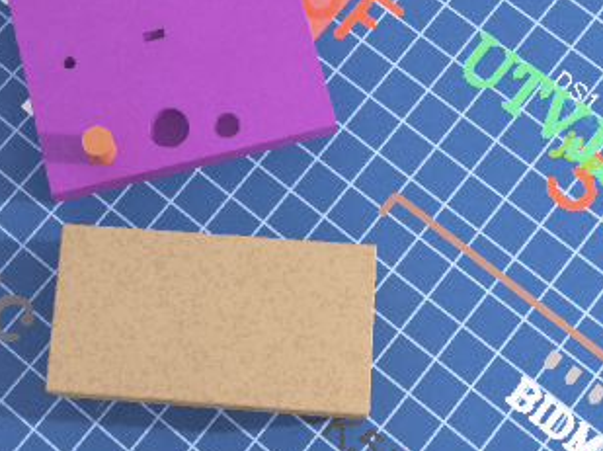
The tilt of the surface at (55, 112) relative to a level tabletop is 0 degrees.
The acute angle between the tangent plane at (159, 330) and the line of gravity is 90 degrees.
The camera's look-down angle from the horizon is 77 degrees.
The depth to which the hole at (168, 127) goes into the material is 0.9 centimeters.
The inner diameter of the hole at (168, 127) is 1.8 centimeters.
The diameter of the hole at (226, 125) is 1.1 centimeters.
